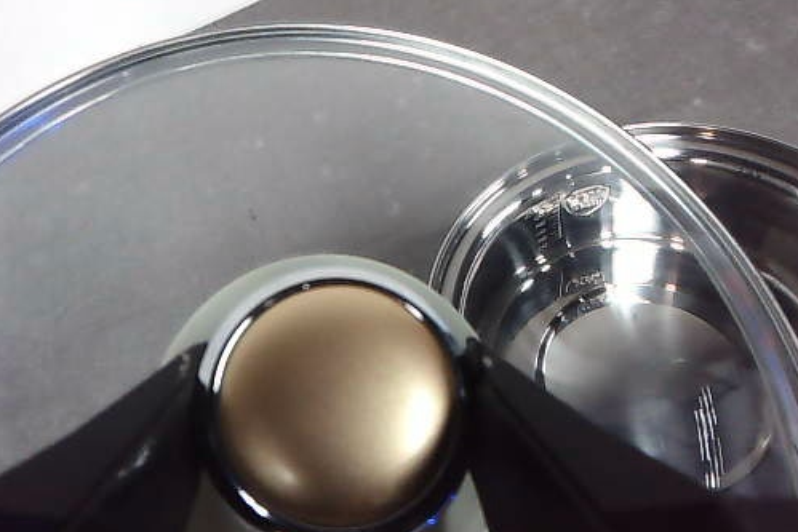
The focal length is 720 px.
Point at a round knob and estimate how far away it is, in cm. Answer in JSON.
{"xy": [339, 393], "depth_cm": 10.7}
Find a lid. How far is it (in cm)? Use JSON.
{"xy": [32, 280], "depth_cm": 69.1}
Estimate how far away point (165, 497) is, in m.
0.100
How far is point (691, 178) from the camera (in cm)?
41.4
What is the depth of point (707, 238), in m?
0.167
